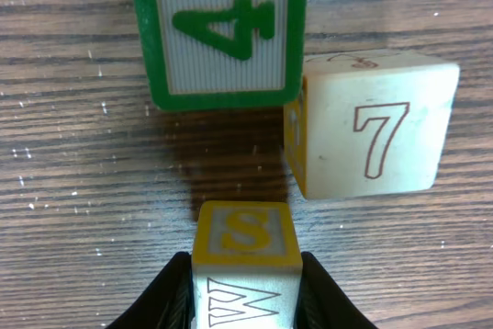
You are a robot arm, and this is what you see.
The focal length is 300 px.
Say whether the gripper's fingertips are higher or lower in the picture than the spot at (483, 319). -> higher
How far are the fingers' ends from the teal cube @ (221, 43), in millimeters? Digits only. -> 69
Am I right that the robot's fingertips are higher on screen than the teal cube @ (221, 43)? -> no
